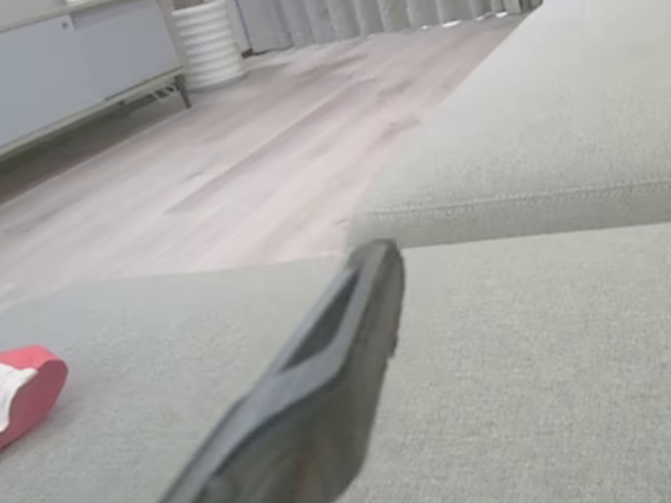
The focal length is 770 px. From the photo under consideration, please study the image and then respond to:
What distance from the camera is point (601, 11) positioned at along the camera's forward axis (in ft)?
3.773

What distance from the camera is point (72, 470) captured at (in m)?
0.401

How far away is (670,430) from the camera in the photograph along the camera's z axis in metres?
0.271

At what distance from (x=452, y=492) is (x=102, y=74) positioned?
9.684 feet

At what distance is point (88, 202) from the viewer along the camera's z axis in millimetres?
2431

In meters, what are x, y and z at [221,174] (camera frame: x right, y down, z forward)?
(-0.303, -0.218, 2.304)

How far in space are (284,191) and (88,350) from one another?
1489mm

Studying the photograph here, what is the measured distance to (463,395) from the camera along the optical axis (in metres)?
0.339

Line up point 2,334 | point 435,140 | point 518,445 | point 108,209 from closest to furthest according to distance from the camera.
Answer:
point 518,445
point 2,334
point 435,140
point 108,209

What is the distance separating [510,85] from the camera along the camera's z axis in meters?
0.874

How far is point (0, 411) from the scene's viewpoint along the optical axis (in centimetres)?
44.1

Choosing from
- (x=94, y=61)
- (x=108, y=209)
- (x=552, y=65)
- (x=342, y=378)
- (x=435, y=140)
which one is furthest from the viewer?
(x=94, y=61)

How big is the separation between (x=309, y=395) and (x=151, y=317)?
0.482m

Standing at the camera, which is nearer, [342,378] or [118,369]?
[342,378]

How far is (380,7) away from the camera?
4.043 m

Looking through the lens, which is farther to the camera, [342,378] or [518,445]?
[518,445]

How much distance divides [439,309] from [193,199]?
5.925 ft

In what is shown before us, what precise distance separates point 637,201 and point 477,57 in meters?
2.417

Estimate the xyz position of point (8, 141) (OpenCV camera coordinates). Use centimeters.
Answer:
(-97.1, -34.4, 267.9)

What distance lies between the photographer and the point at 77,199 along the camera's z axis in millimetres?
2504

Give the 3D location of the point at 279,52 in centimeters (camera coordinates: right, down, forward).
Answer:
(-29.3, -108.7, 437.3)

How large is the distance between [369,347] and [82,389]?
41.2 cm

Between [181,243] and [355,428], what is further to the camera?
[181,243]
